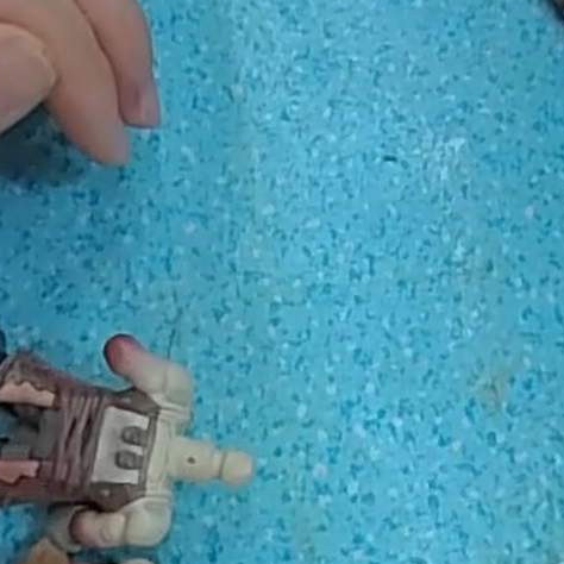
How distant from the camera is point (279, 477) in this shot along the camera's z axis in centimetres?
19.0

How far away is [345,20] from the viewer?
225mm

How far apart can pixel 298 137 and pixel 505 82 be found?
1.96 inches

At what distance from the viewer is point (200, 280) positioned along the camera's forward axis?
206mm

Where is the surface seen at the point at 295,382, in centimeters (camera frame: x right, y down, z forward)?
(0.3, 2.1, 19.7)

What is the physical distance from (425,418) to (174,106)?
90 mm

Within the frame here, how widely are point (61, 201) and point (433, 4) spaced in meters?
0.099

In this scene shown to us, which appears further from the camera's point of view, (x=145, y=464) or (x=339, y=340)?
(x=339, y=340)

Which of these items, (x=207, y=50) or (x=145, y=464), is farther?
(x=207, y=50)

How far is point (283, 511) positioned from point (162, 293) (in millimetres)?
53

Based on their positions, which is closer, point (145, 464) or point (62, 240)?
point (145, 464)

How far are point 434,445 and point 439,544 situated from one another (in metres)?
0.019

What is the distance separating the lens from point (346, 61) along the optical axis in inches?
8.74

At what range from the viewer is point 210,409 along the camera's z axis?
7.74 inches

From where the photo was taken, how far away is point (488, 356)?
0.651ft

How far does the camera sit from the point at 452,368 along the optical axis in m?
0.198

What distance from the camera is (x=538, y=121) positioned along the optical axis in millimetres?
214

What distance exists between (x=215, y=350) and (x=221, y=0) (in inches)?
3.39

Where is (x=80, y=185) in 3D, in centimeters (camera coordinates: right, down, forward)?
(-4.4, -2.2, 21.5)

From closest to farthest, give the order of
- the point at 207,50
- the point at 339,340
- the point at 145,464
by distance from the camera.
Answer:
the point at 145,464
the point at 339,340
the point at 207,50

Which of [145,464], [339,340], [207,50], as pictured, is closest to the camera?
[145,464]

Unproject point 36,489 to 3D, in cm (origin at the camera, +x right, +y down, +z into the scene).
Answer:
(-4.4, 3.7, 17.6)

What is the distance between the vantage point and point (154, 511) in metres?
0.174
